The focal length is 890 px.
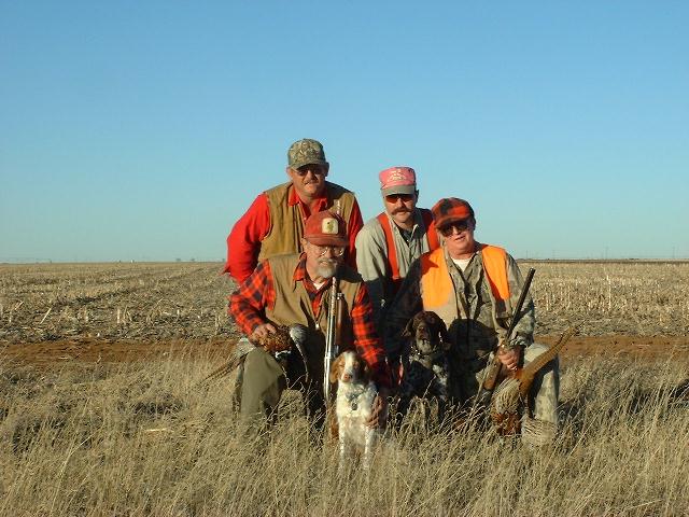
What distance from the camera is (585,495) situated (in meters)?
4.61

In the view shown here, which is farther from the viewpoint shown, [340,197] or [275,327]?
[340,197]

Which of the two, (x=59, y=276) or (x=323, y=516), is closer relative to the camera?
(x=323, y=516)

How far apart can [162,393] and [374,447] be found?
3.20 m

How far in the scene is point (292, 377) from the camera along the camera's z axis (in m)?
5.80

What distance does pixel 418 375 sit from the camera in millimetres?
5906

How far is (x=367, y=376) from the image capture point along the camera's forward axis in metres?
5.22

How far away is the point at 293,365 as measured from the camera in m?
5.77

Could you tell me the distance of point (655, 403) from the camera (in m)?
6.94

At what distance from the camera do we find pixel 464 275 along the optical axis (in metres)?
6.25

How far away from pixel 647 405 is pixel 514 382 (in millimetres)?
1781

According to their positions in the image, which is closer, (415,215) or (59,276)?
(415,215)

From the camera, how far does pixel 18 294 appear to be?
88.6 feet

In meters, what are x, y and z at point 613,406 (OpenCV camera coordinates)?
(2.07, 1.14, 6.88)

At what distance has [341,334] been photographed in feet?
18.8

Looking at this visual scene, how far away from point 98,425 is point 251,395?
1.33 metres

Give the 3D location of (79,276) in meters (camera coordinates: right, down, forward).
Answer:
(-14.37, 0.96, 48.44)

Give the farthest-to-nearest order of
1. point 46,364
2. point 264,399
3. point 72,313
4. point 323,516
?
1. point 72,313
2. point 46,364
3. point 264,399
4. point 323,516

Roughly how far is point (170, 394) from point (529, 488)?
388cm

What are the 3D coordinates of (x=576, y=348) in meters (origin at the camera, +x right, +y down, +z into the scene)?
(3.20, 1.24, 12.33)

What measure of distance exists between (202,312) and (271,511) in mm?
14838

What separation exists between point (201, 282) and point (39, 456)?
1394 inches

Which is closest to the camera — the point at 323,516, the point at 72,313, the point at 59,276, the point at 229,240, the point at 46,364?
the point at 323,516
